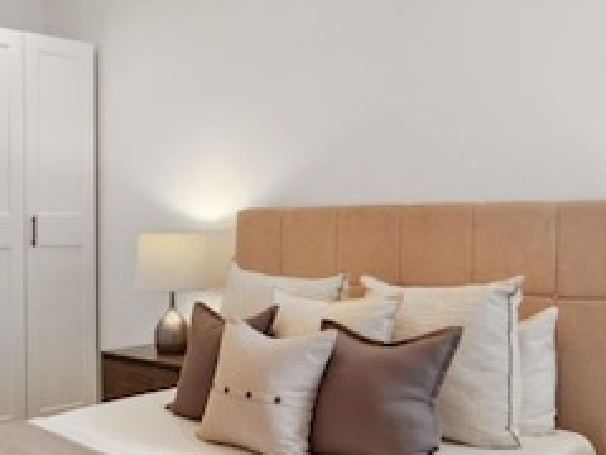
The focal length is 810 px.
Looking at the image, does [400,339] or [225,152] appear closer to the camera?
[400,339]

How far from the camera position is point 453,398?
253 centimetres

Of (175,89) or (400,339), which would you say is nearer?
(400,339)

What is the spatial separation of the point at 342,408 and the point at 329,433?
80 millimetres

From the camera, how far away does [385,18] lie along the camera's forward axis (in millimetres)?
3458

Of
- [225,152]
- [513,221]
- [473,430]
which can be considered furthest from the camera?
[225,152]

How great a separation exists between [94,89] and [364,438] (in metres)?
3.13

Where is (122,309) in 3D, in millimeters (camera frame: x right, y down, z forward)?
(-1047, 475, 4562)

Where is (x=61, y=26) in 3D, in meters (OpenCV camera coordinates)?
(-1.48, -1.22, 4.89)

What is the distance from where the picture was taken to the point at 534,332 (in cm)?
273

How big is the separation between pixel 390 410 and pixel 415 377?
0.12 meters

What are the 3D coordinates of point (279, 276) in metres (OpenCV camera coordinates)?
(-0.11, 0.21, 3.47)

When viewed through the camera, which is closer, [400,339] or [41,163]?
[400,339]

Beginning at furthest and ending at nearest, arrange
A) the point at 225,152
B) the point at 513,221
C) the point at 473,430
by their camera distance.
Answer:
the point at 225,152
the point at 513,221
the point at 473,430

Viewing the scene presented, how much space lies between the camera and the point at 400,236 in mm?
3219

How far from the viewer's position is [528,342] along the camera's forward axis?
2.72 metres

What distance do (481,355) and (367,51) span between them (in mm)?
1481

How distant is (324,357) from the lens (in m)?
2.39

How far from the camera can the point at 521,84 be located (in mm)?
3099

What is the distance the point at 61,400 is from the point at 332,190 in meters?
2.07

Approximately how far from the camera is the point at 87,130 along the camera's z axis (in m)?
4.62

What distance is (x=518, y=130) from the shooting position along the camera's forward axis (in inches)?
122

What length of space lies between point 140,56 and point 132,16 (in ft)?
0.77
